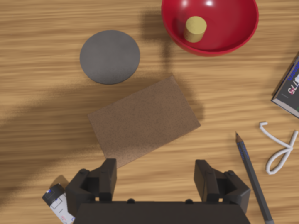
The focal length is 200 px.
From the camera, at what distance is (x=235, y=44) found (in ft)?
1.024

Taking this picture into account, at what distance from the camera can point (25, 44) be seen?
0.339 m

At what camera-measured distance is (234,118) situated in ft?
1.011

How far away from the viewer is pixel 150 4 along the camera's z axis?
0.361 m

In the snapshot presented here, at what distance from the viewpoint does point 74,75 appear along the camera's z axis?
0.325 meters

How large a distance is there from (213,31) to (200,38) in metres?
0.031

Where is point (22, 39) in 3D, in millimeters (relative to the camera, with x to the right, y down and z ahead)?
(-216, -123, 341)

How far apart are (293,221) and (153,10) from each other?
38.8 centimetres

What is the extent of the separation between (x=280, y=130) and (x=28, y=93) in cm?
39.2

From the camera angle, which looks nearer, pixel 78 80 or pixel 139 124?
pixel 139 124

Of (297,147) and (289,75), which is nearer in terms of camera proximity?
(297,147)

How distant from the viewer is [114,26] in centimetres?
34.9

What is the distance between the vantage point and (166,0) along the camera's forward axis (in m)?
0.312

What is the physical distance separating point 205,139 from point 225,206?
0.631ft

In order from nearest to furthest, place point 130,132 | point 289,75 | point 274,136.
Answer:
point 130,132, point 274,136, point 289,75

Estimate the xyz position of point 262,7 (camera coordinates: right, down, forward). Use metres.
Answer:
(0.202, -0.186, 0.360)

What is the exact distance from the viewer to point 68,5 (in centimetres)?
35.9
